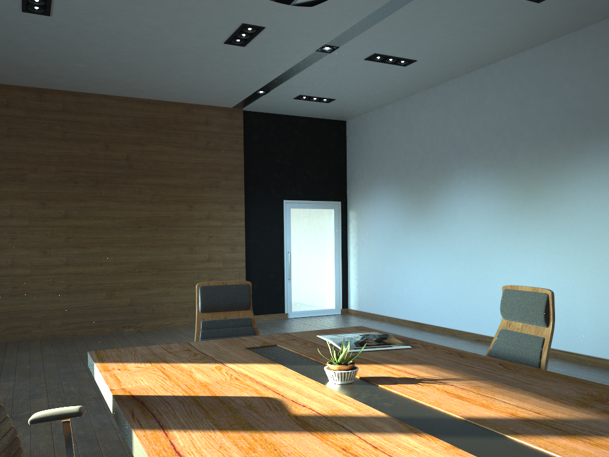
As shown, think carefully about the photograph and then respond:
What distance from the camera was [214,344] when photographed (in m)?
3.21

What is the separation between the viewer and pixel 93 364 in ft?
9.22

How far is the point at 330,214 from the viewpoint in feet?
34.8

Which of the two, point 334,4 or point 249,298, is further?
point 334,4

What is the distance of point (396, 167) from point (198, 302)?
6171mm

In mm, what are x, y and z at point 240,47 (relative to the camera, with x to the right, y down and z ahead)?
(-763, -2146, 6738)

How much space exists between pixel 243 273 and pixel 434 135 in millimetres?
3925

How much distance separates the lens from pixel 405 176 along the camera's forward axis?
29.8 ft

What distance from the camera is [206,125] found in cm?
946

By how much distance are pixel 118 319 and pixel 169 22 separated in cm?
475

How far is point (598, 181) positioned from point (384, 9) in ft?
9.60

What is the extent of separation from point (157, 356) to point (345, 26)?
4.47 meters

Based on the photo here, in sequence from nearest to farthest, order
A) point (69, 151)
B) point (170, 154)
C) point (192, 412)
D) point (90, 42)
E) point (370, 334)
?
point (192, 412) → point (370, 334) → point (90, 42) → point (69, 151) → point (170, 154)

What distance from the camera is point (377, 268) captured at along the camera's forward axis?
386 inches

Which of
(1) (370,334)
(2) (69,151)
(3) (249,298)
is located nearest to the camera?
(1) (370,334)

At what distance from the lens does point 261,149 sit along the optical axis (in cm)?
1000

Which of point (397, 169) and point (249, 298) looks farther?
point (397, 169)

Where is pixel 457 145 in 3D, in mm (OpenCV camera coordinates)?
(2187, -1187, 8005)

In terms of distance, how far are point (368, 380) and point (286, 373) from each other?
0.39 m

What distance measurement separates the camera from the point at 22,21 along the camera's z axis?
5908mm

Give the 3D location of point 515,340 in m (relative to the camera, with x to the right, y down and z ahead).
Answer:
(1.20, 0.63, 3.11)

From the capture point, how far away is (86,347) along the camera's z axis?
7.51m

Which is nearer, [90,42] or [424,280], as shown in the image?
[90,42]
